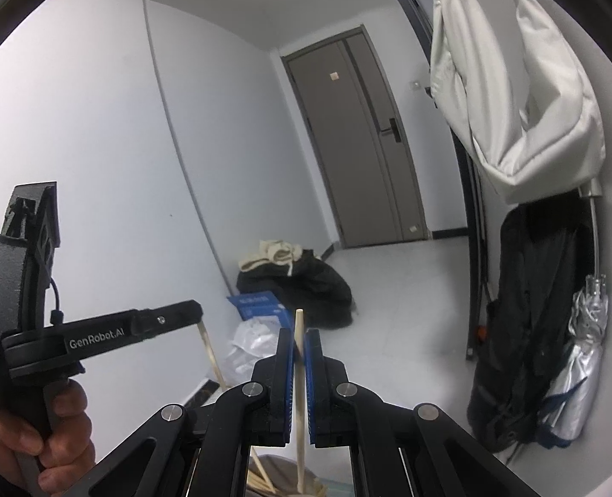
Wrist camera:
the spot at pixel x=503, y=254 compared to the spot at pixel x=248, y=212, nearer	the spot at pixel x=503, y=254
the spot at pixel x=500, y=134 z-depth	19.6 cm
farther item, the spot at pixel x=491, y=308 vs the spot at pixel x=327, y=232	the spot at pixel x=327, y=232
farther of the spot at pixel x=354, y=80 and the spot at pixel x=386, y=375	the spot at pixel x=354, y=80
